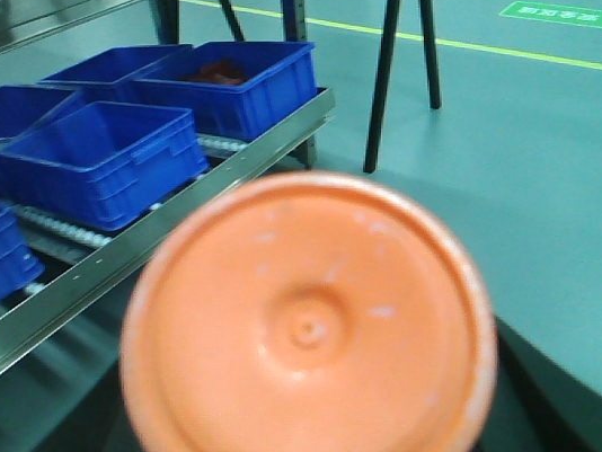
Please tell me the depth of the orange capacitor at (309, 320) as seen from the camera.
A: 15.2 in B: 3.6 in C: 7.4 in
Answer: B
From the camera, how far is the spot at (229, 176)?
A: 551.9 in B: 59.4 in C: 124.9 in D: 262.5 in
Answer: B
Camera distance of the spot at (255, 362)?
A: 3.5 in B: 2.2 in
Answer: A
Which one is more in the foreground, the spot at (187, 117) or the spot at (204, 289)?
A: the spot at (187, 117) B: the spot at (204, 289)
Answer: B
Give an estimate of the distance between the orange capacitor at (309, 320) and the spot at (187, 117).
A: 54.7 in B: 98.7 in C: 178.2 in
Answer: A
